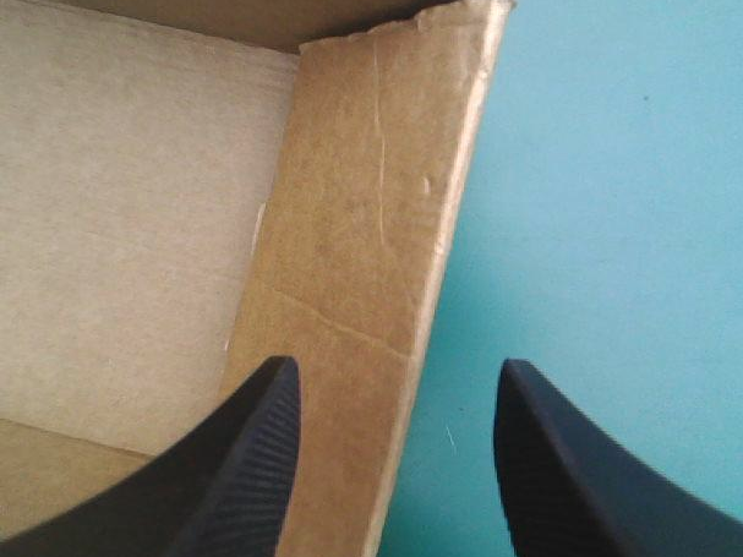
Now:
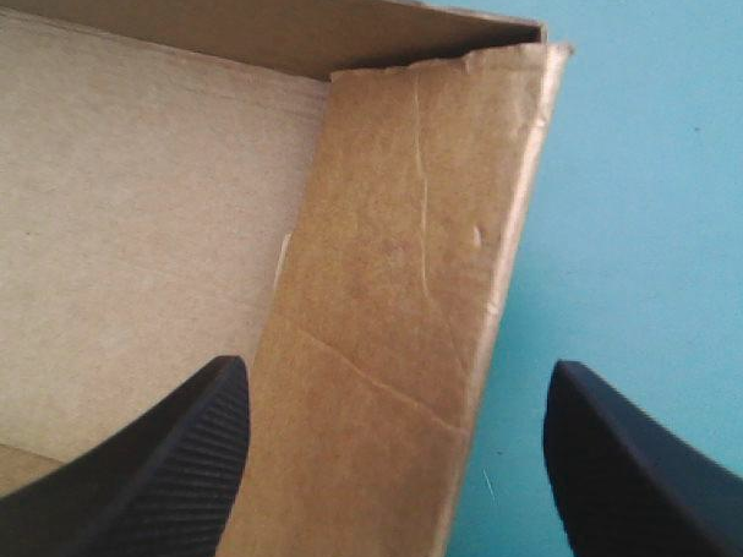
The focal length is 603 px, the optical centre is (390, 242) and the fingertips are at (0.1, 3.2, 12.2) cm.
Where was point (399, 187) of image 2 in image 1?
[360, 149]
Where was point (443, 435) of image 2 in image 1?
[396, 363]
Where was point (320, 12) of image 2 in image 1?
out of view
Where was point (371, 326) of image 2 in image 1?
[336, 278]
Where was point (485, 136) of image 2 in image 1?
[434, 91]
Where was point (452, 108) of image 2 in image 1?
[406, 67]
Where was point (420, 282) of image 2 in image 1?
[378, 233]
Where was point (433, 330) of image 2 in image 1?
[388, 274]
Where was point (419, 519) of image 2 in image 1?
[375, 437]
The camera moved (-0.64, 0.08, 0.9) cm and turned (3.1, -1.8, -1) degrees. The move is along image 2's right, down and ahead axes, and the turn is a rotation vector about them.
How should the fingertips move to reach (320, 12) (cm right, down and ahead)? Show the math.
In image 1: out of view, so can't triangulate
Depth by eye ≈ 16.8 cm
Right of the camera = (x − centre x) × depth / focal length = (320 − 390) × 16.8 / 603 = -2.0 cm
Down from the camera = (y − centre y) × depth / focal length = (12 − 242) × 16.8 / 603 = -6.4 cm
Offset = (right, down, depth) − fingertips = (-2.0, -6.4, 16.8) − (0.1, 3.2, 12.2) = (-2.1, -9.6, 4.6) cm
Would the fingertips close on that exact spot? no
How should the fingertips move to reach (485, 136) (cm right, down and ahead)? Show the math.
In image 1: (434, 91)
Lens distortion: small
Corrected for the turn = (434, 91) rotated by (-3.1, 1.8, 1) degrees = (455, 126)
Disparity in x = 455 − 485 = -30 px
Pixels from centre = 455 − 390 = 65 px
Depth = (focal length × move right − pixels from centre × move ahead) / disparity = (603 × (-0.64) − 65 × 0.9) / (-30) = (-385.92 − 58.5) / (-30) = -444.42 / (-30) = 14.8 cm
Right of the camera = (x − centre x) × depth / focal length = (485 − 390) × 14.8 / 603 = 2.3 cm
Down from the camera = (y − centre y) × depth / focal length = (136 − 242) × 14.8 / 603 = -2.6 cm
Offset = (right, down, depth) − fingertips = (2.3, -2.6, 14.8) − (0.1, 3.2, 12.2) = (2.2, -5.8, 2.6) cm
Would the fingertips close on that exact spot? no
